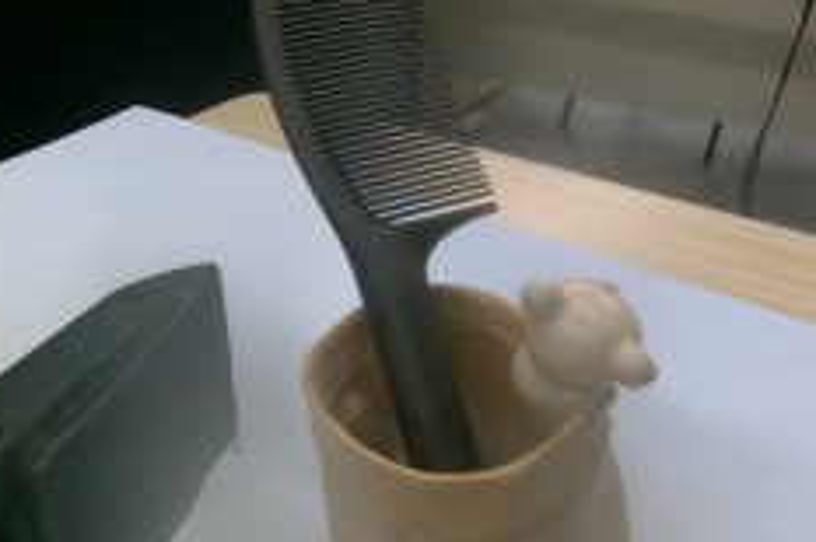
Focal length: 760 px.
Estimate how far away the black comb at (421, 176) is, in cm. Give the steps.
Real size ~ 4.6 cm
Opposite edges: (322, 208), (479, 158)
Apparent size = sqrt((479 - 322)**2 + (208 - 158)**2) = 165 px
Depth = focal length * real size / apparent size = 760 * 4.6 / 165 = 21.2 cm
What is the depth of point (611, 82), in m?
1.571
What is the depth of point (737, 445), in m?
0.263
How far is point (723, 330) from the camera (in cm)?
31.6
